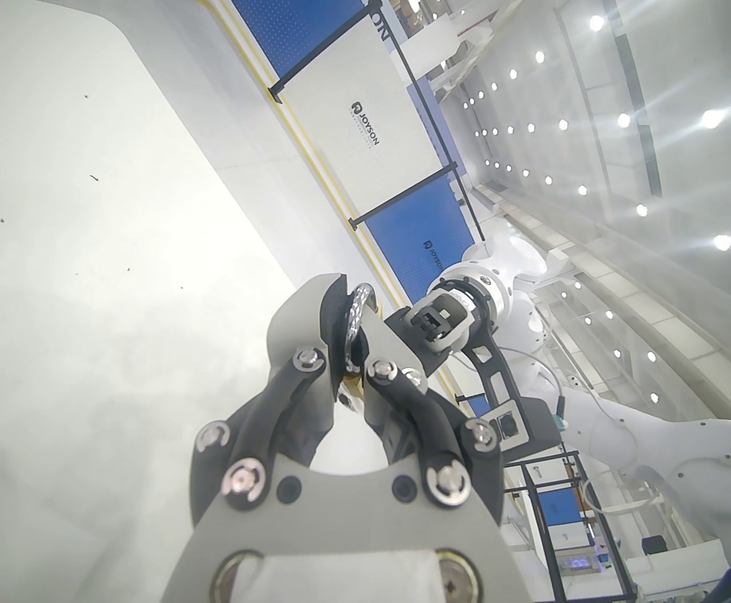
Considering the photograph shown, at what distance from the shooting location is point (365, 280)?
9.468 ft

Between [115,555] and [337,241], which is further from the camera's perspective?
[337,241]

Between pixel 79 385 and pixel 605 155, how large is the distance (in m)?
6.55

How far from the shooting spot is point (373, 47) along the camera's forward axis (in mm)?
2185

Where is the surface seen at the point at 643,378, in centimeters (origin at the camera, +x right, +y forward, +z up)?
(513.2, 448.5, -137.7)

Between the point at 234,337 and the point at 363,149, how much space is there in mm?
2738

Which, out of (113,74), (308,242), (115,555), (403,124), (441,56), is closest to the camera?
(115,555)

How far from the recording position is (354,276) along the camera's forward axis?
8.839ft

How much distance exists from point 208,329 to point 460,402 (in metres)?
4.42

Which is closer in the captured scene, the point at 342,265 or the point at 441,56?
the point at 342,265

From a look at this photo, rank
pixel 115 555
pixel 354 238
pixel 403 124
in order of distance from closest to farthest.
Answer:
pixel 115 555 → pixel 403 124 → pixel 354 238

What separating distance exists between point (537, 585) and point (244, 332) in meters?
5.24

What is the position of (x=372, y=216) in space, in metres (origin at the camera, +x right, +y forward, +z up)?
(0.190, 2.957, 0.913)

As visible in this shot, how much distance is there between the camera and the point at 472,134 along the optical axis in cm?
687.5

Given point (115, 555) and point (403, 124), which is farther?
point (403, 124)

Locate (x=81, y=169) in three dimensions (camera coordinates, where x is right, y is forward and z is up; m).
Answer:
(-0.279, 0.256, 0.133)

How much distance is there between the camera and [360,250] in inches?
120.73

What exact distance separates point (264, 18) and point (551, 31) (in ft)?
15.78

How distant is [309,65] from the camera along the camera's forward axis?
2.36 meters

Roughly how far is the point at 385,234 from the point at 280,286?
105.22 inches

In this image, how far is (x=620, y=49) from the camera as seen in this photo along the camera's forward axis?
314.7 cm

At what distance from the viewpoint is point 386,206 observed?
2.87 metres

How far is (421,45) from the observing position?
4.67m
